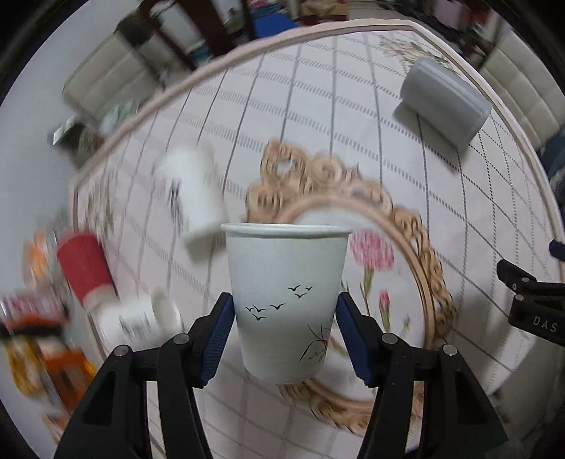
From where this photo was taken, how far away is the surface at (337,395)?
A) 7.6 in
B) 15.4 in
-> A
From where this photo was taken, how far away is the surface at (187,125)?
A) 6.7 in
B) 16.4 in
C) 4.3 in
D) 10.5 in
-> D
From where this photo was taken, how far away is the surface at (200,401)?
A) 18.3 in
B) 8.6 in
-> B
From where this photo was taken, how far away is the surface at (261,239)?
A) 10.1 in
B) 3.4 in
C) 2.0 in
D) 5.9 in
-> B
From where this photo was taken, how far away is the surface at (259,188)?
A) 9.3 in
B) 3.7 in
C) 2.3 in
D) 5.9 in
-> A
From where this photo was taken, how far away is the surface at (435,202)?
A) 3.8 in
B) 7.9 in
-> B
